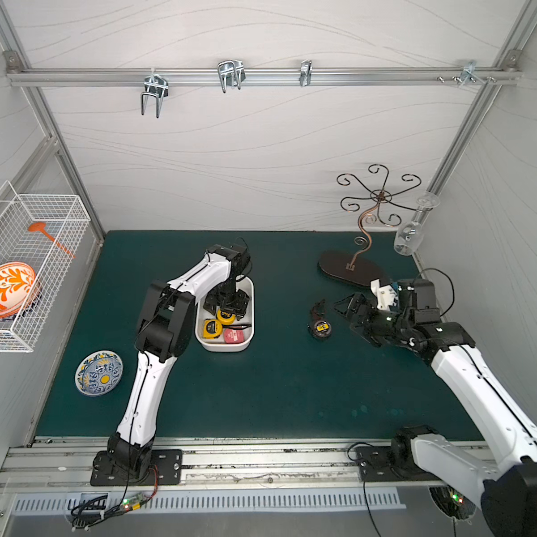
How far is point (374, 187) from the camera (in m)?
0.915
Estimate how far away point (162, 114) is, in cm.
77.4
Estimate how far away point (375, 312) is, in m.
0.713
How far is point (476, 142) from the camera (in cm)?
94.1
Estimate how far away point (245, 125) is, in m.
0.942
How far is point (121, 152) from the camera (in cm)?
100.1
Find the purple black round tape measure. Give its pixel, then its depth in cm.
(322, 327), 94.4 cm
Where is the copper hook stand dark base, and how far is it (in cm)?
(357, 266), 110.9 cm
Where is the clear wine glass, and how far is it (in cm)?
(407, 236), 90.5 cm
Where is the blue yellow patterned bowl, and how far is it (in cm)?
(101, 370), 88.5 cm
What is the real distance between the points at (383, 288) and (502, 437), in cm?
36.4
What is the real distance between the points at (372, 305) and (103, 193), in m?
0.922
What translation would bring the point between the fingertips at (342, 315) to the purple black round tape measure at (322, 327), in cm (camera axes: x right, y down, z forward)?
-1.4, 5.7, 13.8
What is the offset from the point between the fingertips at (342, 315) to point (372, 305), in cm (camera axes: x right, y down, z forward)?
3.8, -3.7, -9.5
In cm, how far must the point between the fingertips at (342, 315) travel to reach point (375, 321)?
11.4
